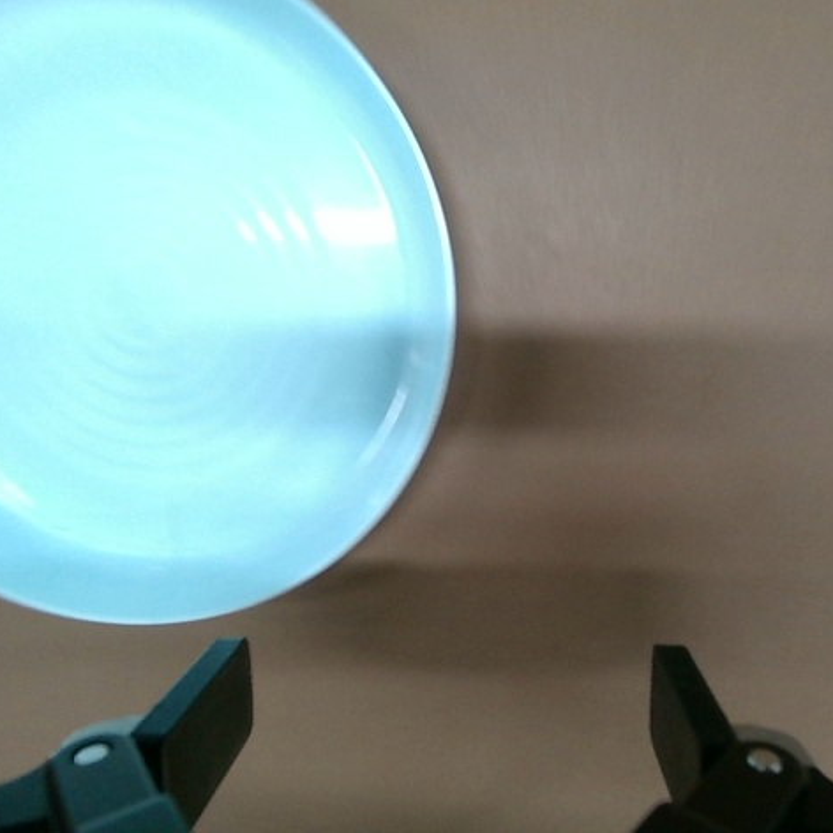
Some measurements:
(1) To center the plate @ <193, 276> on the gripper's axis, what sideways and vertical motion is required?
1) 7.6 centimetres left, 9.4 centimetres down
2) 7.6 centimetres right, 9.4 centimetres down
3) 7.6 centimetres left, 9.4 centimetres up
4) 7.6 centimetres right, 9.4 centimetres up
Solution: 3
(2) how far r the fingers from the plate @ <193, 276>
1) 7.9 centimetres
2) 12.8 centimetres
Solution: 2
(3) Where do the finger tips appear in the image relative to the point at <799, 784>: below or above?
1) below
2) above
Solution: 2
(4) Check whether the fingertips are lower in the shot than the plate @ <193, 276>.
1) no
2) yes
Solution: 2
